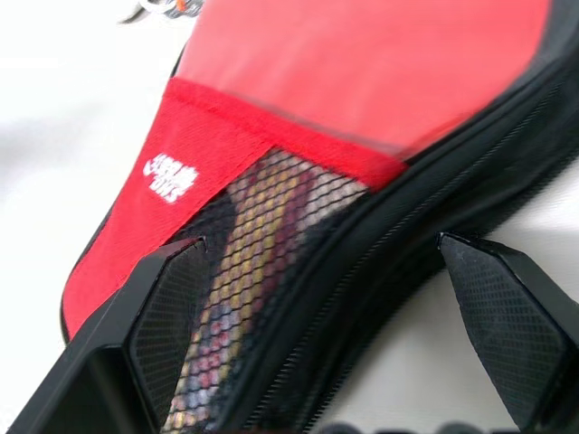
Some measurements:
Prompt: The spot at pixel 323,267 is how far from the camera?
Response: 10.0 centimeters

Prompt: What's the 3D distance the spot at pixel 399,95 to the spot at pixel 536,277?
Response: 6.4 centimeters

Prompt: what is the distance from camera to the spot at pixel 309,141 minus the distance to the spot at pixel 535,352
Response: 5.1 centimeters

Prompt: Can you tell me whether the spot at pixel 393,355 or the spot at pixel 536,277 is closer to the camera?
Response: The spot at pixel 536,277

Prompt: Distance of the spot at pixel 325,125 from the lens?
Response: 11.9 centimeters

